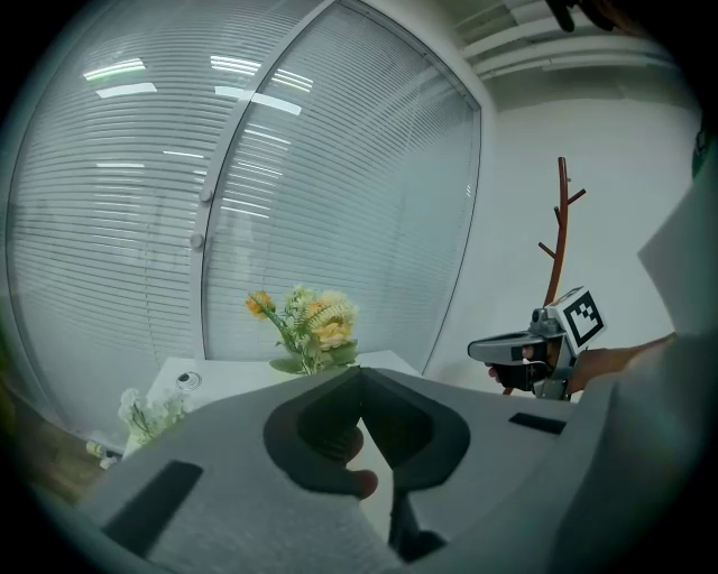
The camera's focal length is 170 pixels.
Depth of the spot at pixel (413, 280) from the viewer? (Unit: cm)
70.9 cm
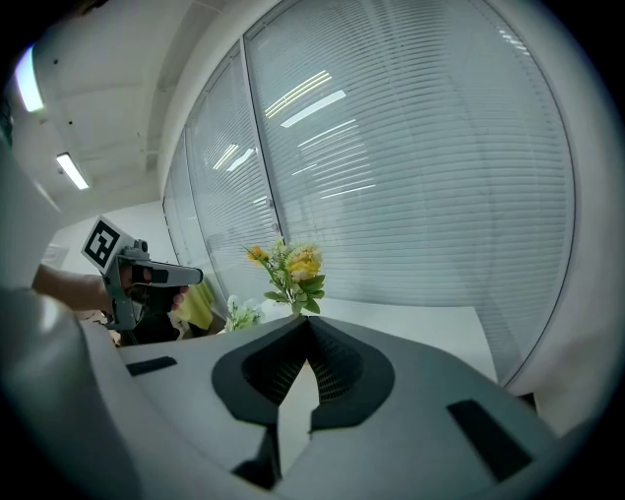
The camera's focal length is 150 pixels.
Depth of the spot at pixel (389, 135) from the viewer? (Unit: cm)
32.8 cm
